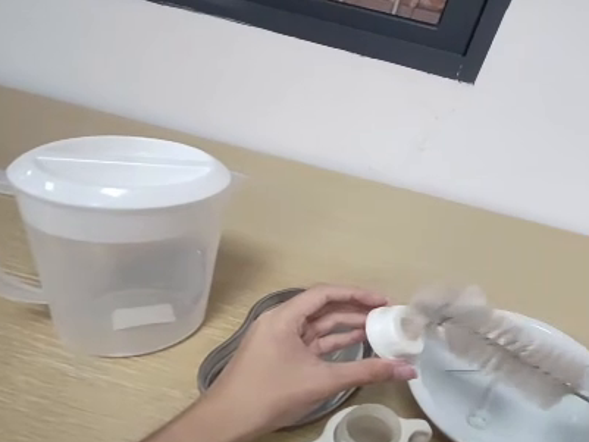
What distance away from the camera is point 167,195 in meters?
0.36

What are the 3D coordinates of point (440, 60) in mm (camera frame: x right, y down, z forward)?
(242, -357, 722)

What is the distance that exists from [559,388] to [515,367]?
0.03 meters

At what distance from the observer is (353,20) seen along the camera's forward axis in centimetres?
75.6

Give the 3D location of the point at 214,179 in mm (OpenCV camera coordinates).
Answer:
(-56, -41, 372)

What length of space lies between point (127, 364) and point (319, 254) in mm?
247

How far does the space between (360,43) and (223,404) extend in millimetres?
739

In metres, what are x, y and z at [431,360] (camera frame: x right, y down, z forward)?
(0.126, 0.171, 0.409)

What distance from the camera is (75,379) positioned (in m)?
0.43

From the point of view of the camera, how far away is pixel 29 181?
1.171 feet

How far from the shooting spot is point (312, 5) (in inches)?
30.19

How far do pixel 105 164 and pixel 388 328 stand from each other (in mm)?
246

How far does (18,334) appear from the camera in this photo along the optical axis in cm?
48.2

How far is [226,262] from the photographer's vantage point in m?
0.58

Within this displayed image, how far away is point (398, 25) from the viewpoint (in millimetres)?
727

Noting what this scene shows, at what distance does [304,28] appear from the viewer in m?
0.79
